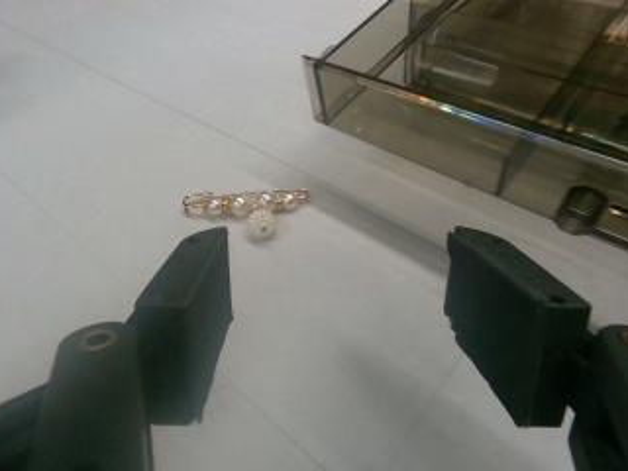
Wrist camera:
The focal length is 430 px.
How much farther from the camera is the spot at (209, 20) than the spot at (152, 320)? Use a full sentence.
Answer: From the camera, the spot at (209, 20) is more distant than the spot at (152, 320) by 258 millimetres.
From the camera, how far is the spot at (519, 303)? Use a full sentence.
Answer: Measured from the camera, the spot at (519, 303) is 74 millimetres away.
Please give distance of the spot at (199, 79) from the spot at (417, 26). Use a full sentence.
Answer: The estimated distance from the spot at (417, 26) to the spot at (199, 79) is 141 millimetres.
Which sits closer to the camera, the spot at (199, 79) or the spot at (89, 189), in this frame? Use a full sentence.
Answer: The nearer to the camera, of the spot at (199, 79) and the spot at (89, 189), is the spot at (89, 189).
Say the depth of the spot at (417, 26). Use a full sentence.
Answer: The scene depth at the spot at (417, 26) is 197 millimetres.
For this image, determine the depth of the spot at (330, 201). Use a full sentence.
Answer: The range from the camera to the spot at (330, 201) is 190 millimetres.
What's the straight distance from the spot at (152, 320) over to the spot at (330, 201)? Use a full sentence.
Answer: distance from the spot at (152, 320) to the spot at (330, 201) is roughly 130 millimetres
